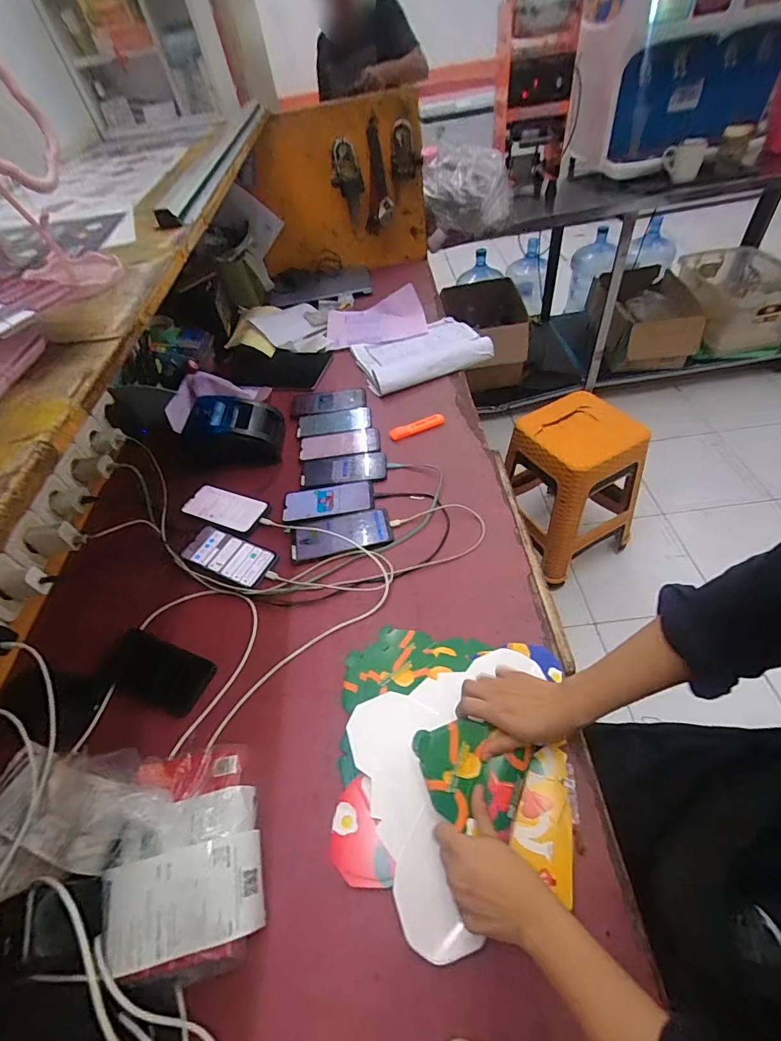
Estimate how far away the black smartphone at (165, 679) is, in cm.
61.3
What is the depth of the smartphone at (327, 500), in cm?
80.1
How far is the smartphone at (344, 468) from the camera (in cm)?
85.1
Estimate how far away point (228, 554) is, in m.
0.741
